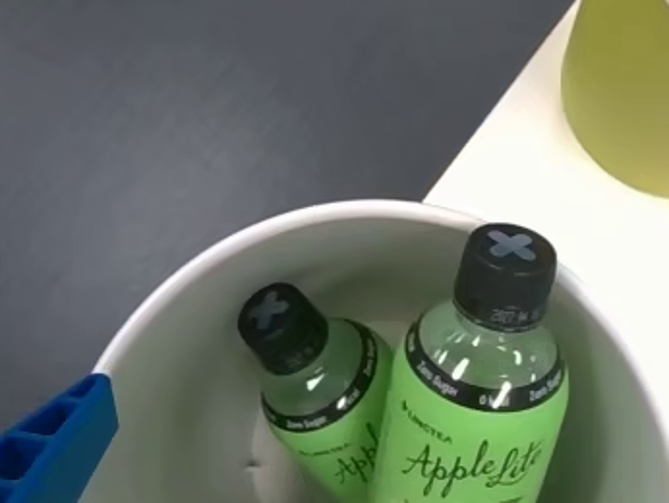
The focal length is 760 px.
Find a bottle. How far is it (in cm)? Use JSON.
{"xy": [474, 409], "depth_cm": 24.4}
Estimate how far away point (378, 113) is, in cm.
132.1
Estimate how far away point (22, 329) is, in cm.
120.0
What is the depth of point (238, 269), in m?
0.28
